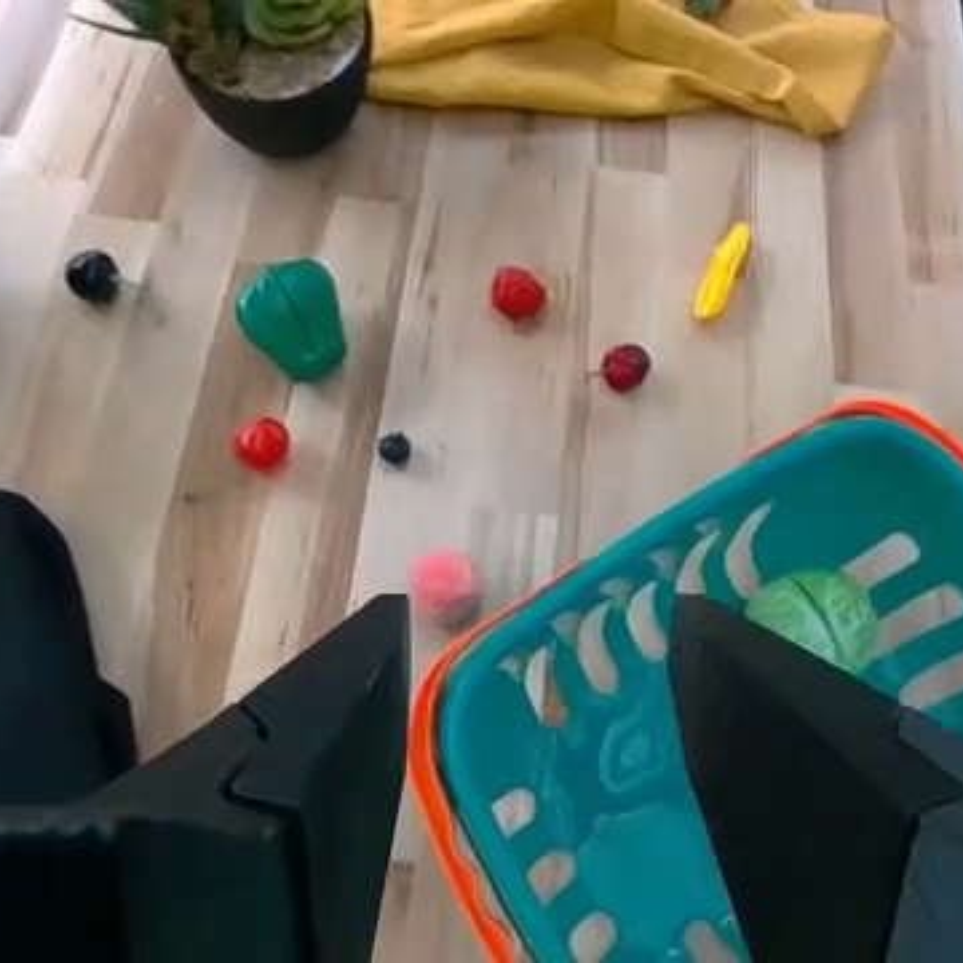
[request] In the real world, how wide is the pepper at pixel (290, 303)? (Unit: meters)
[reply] 0.052 meters
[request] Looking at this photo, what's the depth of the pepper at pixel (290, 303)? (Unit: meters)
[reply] 0.388 meters
